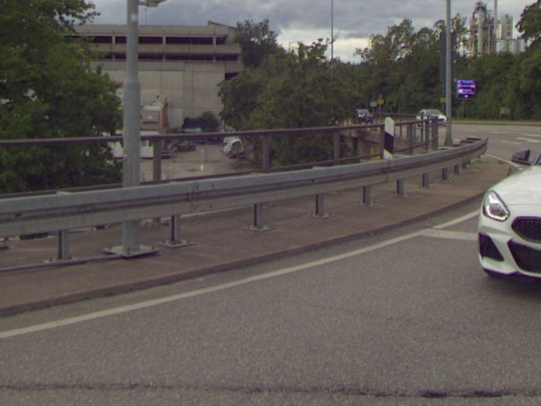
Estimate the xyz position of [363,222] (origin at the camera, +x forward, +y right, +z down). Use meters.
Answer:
(9.60, 1.09, 0.21)

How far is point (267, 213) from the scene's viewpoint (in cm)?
1000

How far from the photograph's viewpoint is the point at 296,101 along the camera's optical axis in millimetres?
45390

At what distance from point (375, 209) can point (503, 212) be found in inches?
158

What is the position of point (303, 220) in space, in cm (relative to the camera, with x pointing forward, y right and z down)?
(950, 38, 19)

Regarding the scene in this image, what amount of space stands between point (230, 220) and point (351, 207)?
2022mm

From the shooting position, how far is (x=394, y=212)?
1049 centimetres

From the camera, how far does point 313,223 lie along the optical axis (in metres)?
9.41

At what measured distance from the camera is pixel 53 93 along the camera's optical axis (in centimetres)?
2207

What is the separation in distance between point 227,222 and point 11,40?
15.4m

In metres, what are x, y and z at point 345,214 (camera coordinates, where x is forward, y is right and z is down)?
(10.11, 0.93, 0.13)

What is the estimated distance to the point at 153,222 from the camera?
29.6ft

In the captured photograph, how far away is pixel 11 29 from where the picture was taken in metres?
21.9

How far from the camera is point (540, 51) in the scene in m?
78.6

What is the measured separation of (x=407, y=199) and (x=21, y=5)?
39.6ft

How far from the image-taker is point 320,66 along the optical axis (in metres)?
47.5
